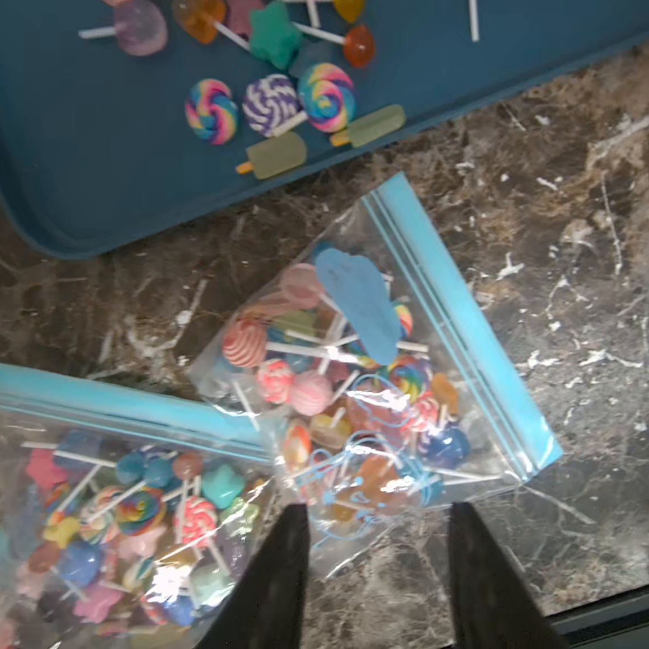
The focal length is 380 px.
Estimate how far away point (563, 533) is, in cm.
21.0
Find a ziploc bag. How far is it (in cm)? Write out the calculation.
Pixel: (364, 365)
Endpoints: (290, 265), (430, 507)
Apparent size = sqrt((430 - 290)^2 + (507 - 265)^2) = 280 px
Real size ≈ 13.4 cm
Depth = focal length * real size / apparent size = 380 * 13.4 / 280 = 18.2 cm
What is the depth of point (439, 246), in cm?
18.8
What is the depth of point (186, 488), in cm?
20.5
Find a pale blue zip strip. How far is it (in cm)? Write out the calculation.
Pixel: (394, 200)
Endpoints: (381, 185), (544, 467)
Apparent size = sqrt((544 - 381)^2 + (467 - 185)^2) = 326 px
Real size ≈ 15.6 cm
Depth = focal length * real size / apparent size = 380 * 15.6 / 326 = 18.2 cm
